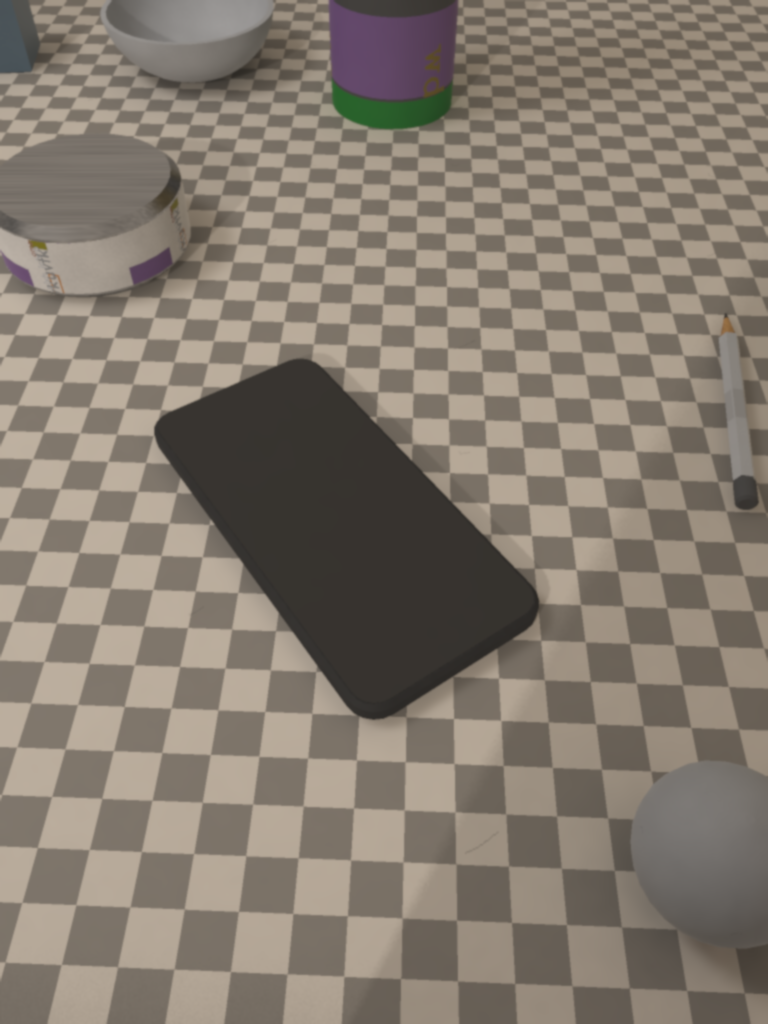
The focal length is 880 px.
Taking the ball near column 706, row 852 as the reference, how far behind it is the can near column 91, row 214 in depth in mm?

168

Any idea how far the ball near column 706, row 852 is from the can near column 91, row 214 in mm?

325

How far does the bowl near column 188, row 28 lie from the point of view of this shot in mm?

545

